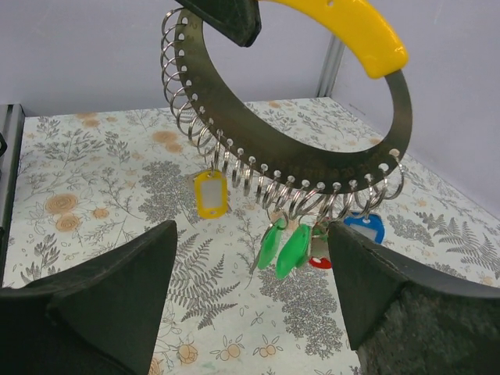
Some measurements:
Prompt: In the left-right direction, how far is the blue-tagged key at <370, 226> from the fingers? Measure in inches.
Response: I'd say 2.3 in right.

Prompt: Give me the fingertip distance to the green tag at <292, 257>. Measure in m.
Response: Roughly 0.036 m.

